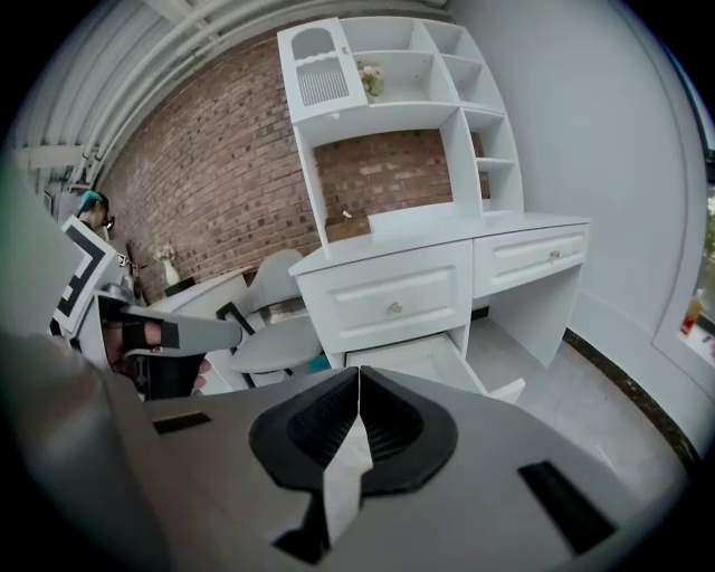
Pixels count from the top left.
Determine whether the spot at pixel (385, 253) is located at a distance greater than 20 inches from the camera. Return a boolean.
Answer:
False
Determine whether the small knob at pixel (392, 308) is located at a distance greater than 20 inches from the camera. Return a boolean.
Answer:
False
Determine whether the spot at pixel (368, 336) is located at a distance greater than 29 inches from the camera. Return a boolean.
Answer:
False
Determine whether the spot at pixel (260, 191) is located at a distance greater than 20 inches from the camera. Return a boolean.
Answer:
True
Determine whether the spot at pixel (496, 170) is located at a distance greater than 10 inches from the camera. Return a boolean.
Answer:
True
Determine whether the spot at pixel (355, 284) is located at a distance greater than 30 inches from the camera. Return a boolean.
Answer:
False
